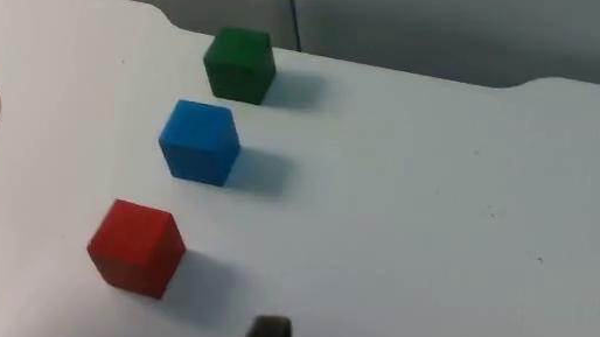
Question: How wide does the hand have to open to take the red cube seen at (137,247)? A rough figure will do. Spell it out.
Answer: Seven centimetres.

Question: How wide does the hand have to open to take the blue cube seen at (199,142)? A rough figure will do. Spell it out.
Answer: Seven centimetres.

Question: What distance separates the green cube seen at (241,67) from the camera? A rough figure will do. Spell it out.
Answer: Sixty-five centimetres.

